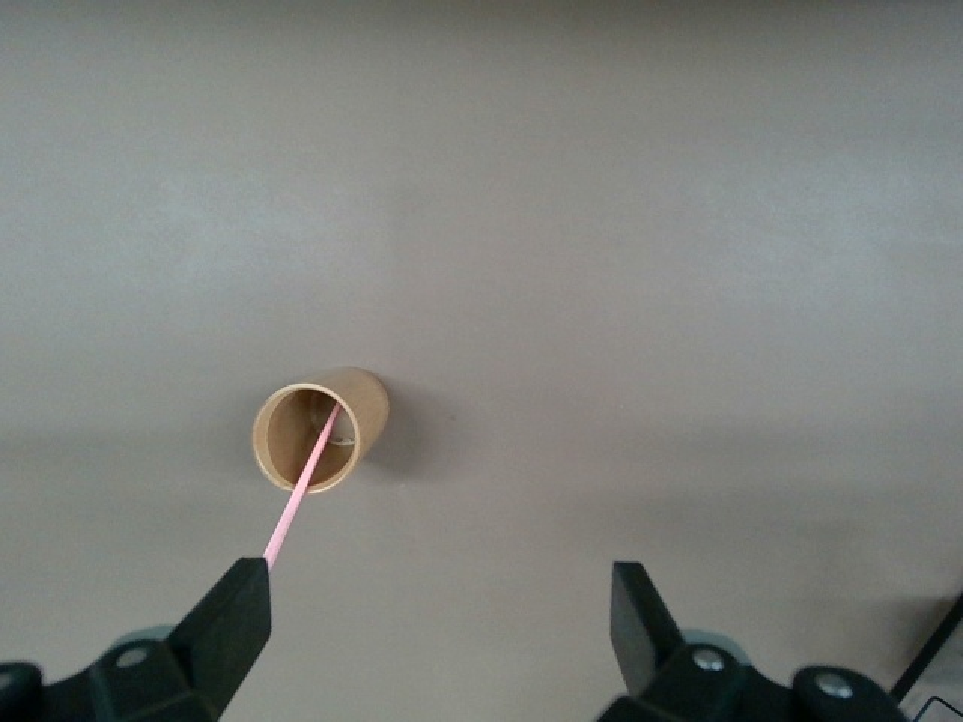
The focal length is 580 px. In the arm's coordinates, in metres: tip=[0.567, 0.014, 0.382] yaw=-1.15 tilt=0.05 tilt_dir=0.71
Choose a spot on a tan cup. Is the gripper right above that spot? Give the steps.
Tan cup: pixel (363, 406)
Spot straight below the gripper: (475, 398)
Offset right in the image ≈ -0.085 m
Offset up in the image ≈ 0.006 m
Image right, in the arm's axes = (cos(yaw), sin(yaw)) = (cos(-1.15), sin(-1.15)) = (0.408, -0.913)
Image up, in the arm's axes = (-sin(yaw), cos(yaw)) = (0.913, 0.408)
Move = offset right · image right + offset up · image up = -0.085 · (0.408, -0.913) + 0.006 · (0.913, 0.408) = (-0.029, 0.080) m
New position = tip + move = (0.567, 0.014) + (-0.029, 0.080) = (0.538, 0.094) m
Distance to move = √((-0.029)² + 0.080²) = 0.085 m
Lined up (within 0.02 m)? 0.085 ≥ 0.02, so no
